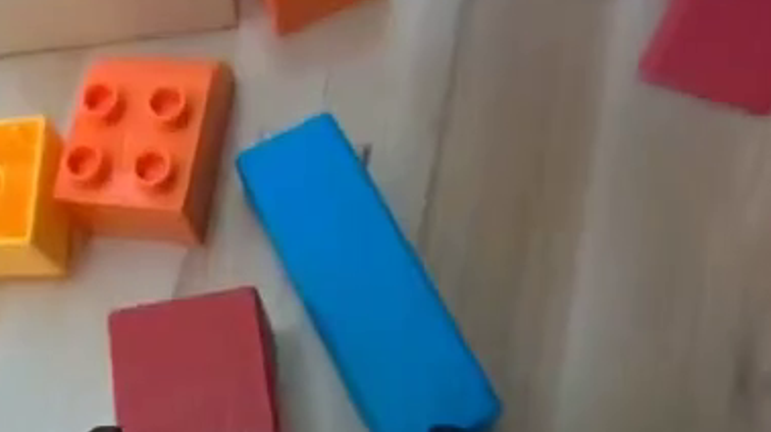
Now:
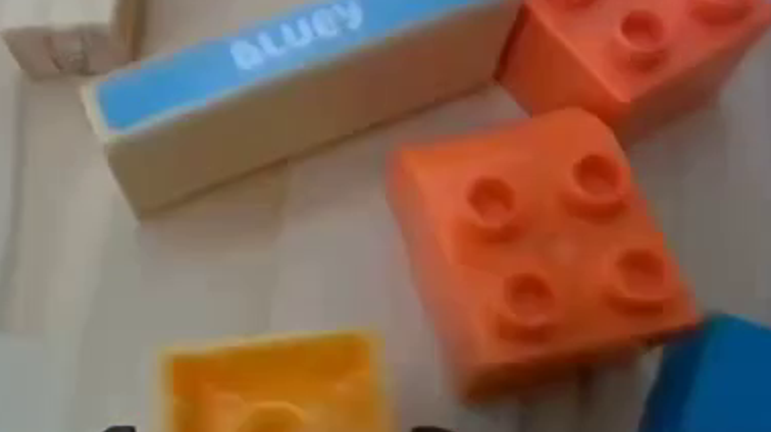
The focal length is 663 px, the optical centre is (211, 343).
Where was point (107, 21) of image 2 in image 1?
out of view
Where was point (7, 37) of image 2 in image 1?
out of view
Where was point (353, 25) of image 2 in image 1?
out of view
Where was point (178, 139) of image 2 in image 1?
out of view
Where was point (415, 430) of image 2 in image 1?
on the gripper
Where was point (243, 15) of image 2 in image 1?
out of view
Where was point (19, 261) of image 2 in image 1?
out of view
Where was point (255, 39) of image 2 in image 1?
out of view
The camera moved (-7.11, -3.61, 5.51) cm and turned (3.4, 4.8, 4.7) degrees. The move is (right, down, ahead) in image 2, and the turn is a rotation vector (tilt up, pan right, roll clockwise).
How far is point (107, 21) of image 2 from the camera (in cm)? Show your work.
Match in image 1: out of view, so can't triangulate
Depth ~ 12.9 cm
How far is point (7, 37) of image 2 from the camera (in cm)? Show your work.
Match in image 1: out of view, so can't triangulate
Depth ~ 13.5 cm
